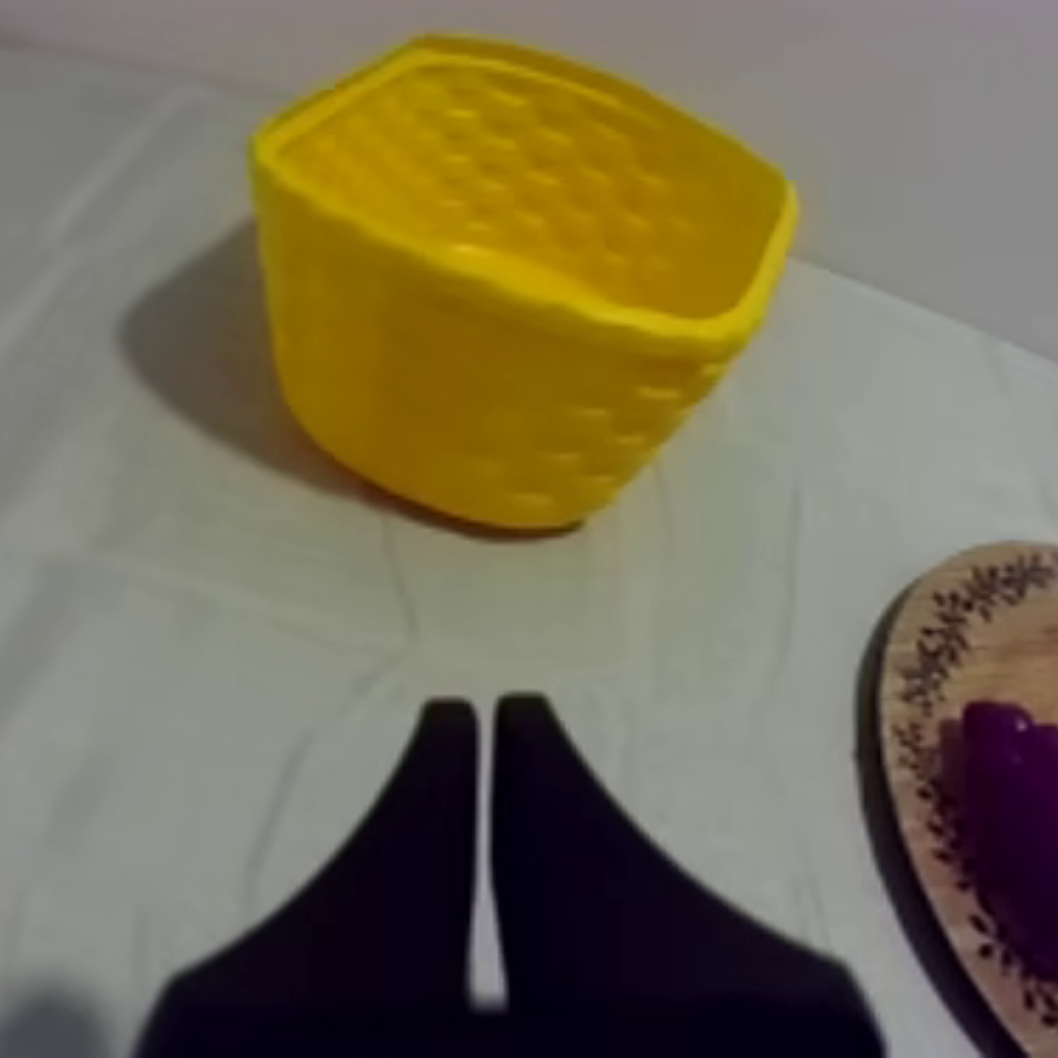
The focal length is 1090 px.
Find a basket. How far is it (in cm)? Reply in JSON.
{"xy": [524, 232], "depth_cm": 54.5}
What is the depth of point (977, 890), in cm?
33.3
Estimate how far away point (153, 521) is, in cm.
37.6
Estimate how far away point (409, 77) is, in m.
0.462
